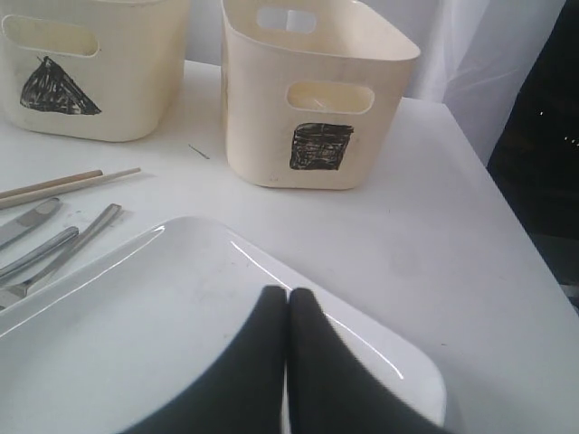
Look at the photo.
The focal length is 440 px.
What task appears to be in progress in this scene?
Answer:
The task appears to be sorting the utensils on the table into the marked containers.
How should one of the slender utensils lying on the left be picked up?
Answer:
It should be gripped gently around the middle of its length so that it remains balanced.
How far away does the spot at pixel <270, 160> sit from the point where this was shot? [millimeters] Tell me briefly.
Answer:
I'd estimate 404 mm.
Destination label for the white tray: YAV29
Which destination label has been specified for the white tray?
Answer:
The destination label specified for the white tray is YAV29.
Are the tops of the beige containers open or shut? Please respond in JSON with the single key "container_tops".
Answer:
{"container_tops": "open"}
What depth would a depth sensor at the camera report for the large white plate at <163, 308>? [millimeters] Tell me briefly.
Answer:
It's roughly 296 mm from the lens.
